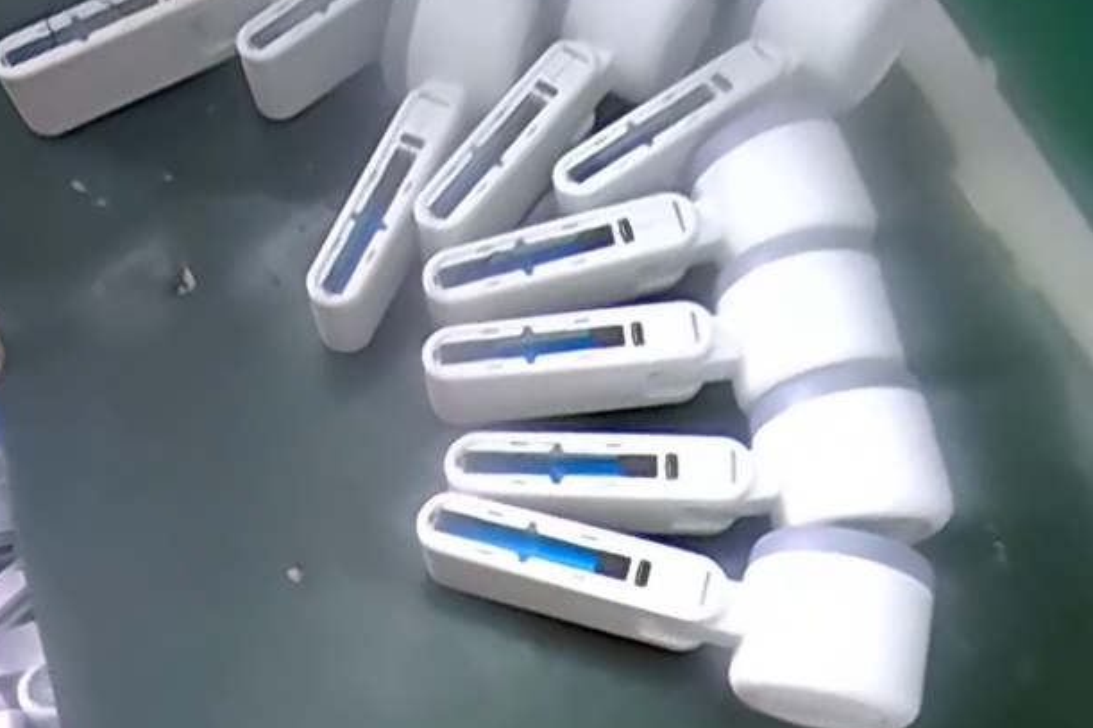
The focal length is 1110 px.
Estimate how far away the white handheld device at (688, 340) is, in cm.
39.8
